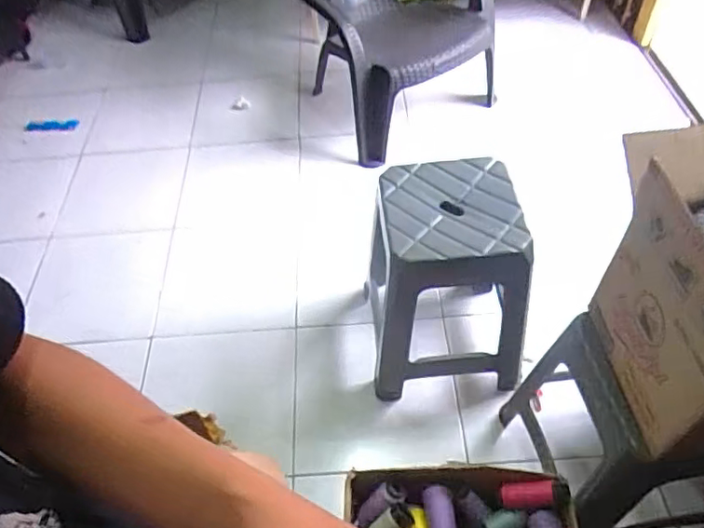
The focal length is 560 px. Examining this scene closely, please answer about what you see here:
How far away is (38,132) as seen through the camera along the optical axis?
1.971 metres

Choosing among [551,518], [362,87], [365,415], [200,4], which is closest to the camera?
[551,518]

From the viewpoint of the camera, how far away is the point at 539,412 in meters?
1.339

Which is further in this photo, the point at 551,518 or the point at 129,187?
the point at 129,187

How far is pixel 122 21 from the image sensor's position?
90.59 inches

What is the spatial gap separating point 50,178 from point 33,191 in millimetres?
73

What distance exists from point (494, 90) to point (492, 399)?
3.931 ft

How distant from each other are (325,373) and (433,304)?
1.150 ft

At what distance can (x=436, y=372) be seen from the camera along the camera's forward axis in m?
1.306

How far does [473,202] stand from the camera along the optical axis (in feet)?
3.639

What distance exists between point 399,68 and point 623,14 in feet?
3.611

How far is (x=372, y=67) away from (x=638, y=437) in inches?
48.78

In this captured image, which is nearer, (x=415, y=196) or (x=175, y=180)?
(x=415, y=196)

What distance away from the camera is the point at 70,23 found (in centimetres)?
242.1

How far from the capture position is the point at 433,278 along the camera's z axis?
1.060 meters

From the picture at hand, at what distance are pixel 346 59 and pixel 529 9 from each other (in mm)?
715

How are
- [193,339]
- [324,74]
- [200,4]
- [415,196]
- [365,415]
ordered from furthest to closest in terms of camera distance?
[200,4] > [324,74] > [193,339] > [365,415] > [415,196]

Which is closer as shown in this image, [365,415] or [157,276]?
[365,415]

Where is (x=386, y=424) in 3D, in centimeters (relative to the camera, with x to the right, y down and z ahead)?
(8.7, 40.0, 138.1)

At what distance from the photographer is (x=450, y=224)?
1.070 m

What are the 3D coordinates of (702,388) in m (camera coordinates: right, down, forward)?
(0.420, 0.150, 0.668)

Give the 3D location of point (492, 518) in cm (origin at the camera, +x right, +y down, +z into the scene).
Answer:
(23.9, 43.4, 94.4)

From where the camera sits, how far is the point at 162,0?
2350 mm
